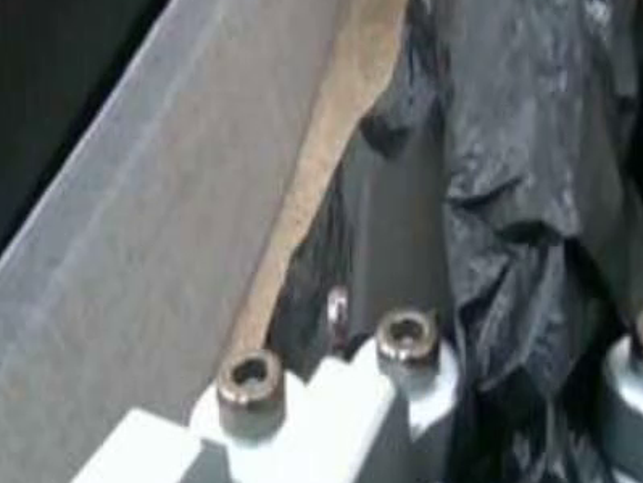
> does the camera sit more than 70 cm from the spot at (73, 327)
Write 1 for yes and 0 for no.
0
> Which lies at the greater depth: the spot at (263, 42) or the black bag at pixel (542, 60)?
the spot at (263, 42)
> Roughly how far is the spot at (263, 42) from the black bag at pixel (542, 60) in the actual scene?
64.6 cm
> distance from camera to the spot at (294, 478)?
8.0 cm
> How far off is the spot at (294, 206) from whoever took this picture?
76.2 cm
